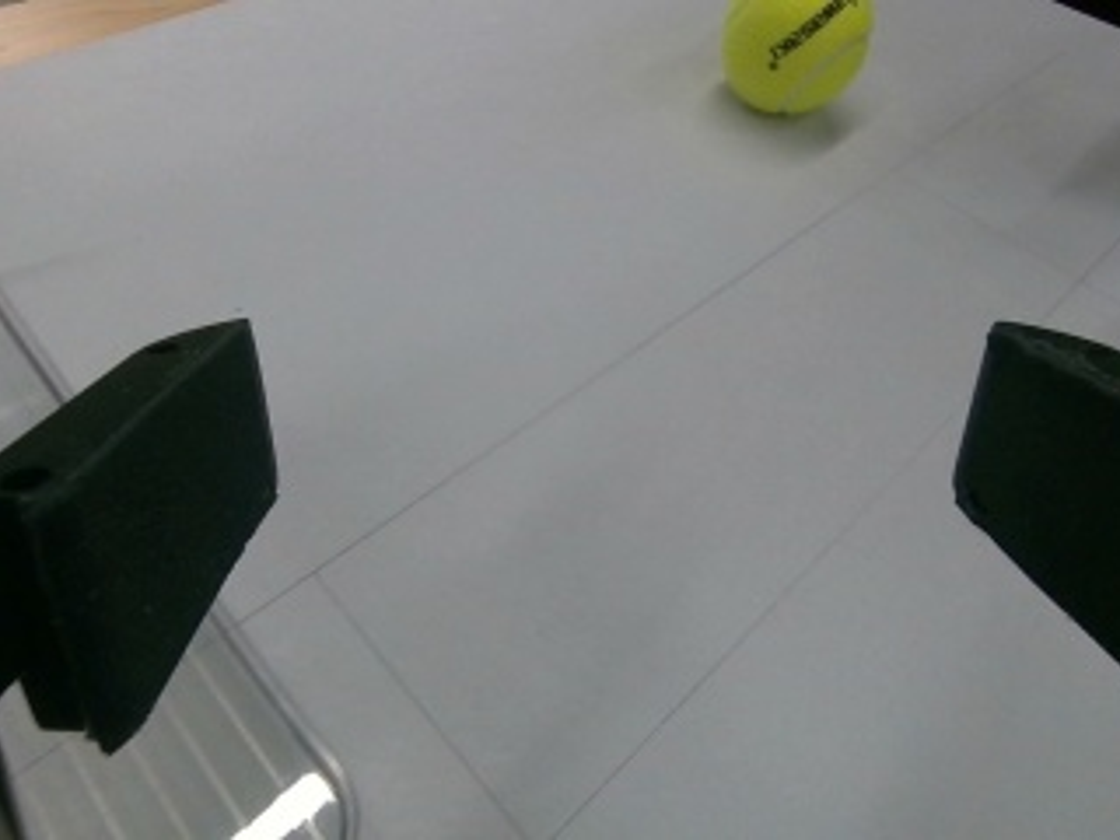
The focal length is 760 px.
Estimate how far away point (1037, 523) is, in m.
0.082
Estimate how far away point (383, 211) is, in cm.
29.5
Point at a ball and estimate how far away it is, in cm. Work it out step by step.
Pixel: (799, 50)
Endpoints: (722, 57), (862, 57)
Span in the image = 862 - 722 = 140 px
True span: about 6.1 cm
Distance = focal length * true span / span in the image = 760 * 6.1 / 140 = 33.1 cm
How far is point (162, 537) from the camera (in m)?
0.073
